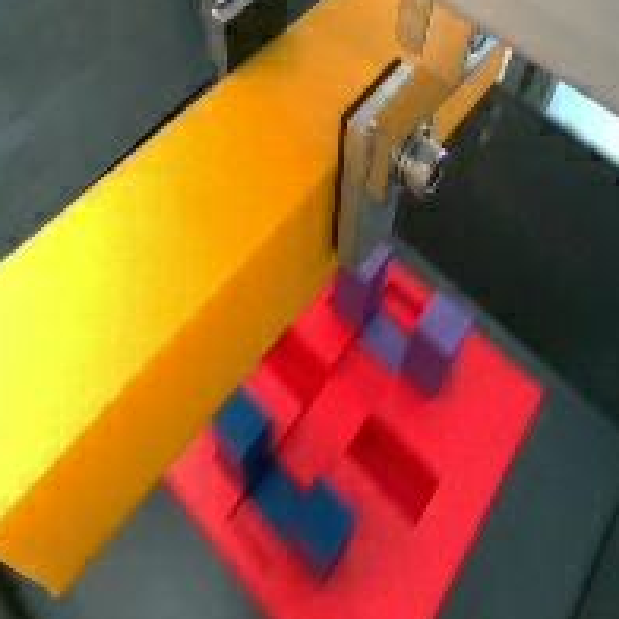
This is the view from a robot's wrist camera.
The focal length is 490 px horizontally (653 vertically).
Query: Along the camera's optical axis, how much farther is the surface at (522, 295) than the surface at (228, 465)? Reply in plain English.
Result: Looks like 110 mm.
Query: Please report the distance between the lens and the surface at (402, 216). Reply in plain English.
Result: The surface at (402, 216) sits about 504 mm away.
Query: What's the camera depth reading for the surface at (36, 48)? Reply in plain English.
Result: That's 485 mm.
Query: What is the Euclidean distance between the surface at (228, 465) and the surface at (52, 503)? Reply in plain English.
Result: The distance is about 255 mm.
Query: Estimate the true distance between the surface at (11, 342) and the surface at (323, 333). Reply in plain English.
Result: Close to 321 mm.
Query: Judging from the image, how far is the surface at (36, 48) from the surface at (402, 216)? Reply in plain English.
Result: Close to 401 mm.
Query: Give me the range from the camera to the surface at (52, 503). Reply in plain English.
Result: 91 mm from the camera.
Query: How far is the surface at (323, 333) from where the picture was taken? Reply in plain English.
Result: That's 408 mm.
